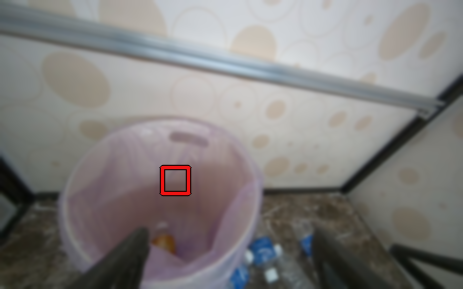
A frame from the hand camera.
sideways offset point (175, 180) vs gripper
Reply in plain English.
About 0.138 meters left, I think.
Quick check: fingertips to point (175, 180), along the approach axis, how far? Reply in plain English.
Approx. 0.284 meters.
